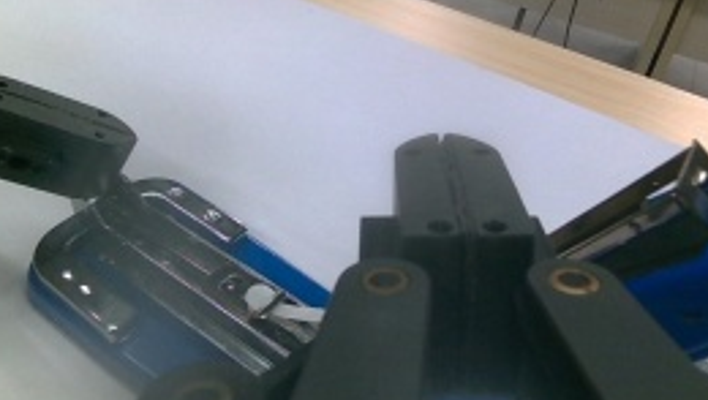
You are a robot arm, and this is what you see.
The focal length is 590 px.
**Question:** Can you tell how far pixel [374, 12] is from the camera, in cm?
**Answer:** Pixel [374, 12] sits about 40.2 cm away.

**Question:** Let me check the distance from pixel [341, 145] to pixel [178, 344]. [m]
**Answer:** 0.117 m

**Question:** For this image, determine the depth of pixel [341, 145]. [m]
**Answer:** Roughly 0.258 m.

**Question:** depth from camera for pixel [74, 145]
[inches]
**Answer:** 6.6 in from the camera.

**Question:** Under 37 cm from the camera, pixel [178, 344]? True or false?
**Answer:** True

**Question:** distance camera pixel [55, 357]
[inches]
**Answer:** The camera is 7.0 in from pixel [55, 357].

